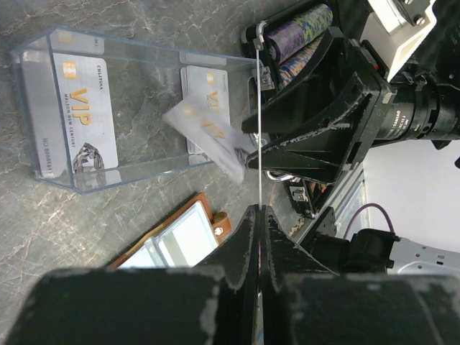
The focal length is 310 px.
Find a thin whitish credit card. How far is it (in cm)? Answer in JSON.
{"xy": [85, 96], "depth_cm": 23.7}
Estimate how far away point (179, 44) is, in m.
0.307
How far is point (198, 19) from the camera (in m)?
0.323
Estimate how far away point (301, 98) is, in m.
0.284
